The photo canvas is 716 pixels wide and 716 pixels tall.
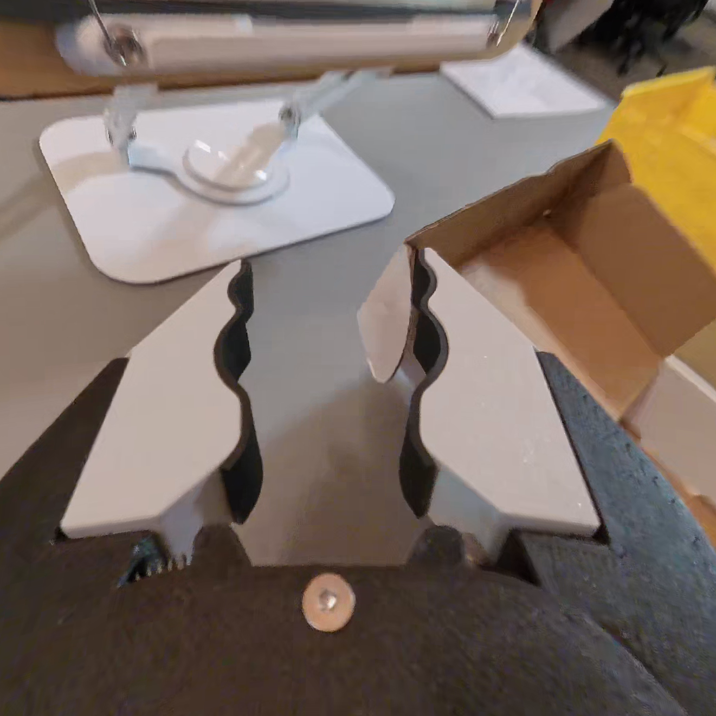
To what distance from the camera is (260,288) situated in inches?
10.46

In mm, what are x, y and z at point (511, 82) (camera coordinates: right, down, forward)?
(205, -375, 554)

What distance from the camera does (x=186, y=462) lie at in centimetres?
7.2

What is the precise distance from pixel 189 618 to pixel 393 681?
2.3 centimetres

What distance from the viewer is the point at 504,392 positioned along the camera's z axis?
0.087m

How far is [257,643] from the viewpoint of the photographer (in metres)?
0.051

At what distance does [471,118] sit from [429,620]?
1.726 ft

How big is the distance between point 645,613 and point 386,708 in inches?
1.35

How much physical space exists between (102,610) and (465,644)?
4.0 cm

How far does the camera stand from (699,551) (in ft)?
0.215

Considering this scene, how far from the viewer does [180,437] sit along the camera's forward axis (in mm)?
75

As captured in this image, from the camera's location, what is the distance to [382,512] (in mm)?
218

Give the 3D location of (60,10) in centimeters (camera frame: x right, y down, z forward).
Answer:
(-9.0, -10.6, 11.5)

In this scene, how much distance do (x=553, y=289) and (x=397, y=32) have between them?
146 mm

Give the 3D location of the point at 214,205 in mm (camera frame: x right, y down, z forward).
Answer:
(-100, -108, 286)

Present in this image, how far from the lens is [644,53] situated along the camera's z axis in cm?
342.6

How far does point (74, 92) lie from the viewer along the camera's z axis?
31.4 cm
